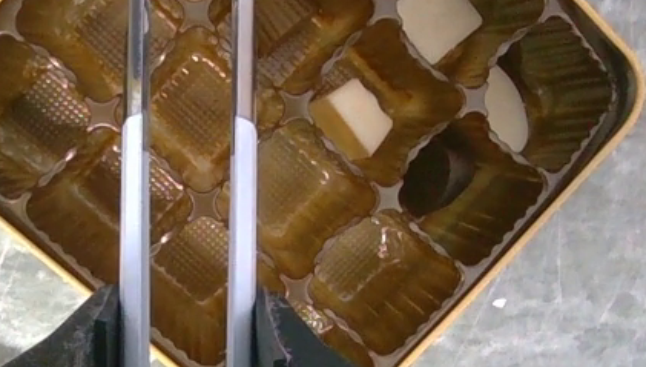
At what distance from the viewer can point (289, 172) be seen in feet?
0.860

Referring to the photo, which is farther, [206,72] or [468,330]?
[468,330]

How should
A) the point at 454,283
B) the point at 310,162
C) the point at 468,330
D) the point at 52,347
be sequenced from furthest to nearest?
the point at 468,330
the point at 310,162
the point at 454,283
the point at 52,347

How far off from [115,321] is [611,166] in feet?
0.825

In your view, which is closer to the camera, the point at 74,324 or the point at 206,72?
the point at 74,324

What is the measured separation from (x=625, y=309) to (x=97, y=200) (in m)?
0.238

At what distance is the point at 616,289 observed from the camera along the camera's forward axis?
0.317m

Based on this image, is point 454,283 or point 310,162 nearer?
point 454,283

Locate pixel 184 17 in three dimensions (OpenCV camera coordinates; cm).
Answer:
(-5.2, -6.2, 24.9)

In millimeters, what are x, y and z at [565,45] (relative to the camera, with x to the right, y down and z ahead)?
(83, -47, 249)

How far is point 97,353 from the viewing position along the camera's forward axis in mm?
103

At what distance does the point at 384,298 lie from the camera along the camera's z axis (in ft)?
0.874

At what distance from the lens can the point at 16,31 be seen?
20.0 centimetres

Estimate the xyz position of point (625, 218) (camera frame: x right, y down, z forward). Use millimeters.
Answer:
(131, 16, 314)

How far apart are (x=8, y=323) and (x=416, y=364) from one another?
0.176 m

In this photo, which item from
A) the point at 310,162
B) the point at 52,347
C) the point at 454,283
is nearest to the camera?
the point at 52,347

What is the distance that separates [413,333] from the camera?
9.37 inches

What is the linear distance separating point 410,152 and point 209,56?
8.2 centimetres

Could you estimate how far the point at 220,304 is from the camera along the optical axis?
0.260 metres

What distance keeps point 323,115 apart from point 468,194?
62 mm

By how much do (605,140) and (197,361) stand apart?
0.160 metres

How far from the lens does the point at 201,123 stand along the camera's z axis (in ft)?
0.830

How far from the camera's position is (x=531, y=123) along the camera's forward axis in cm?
26.5
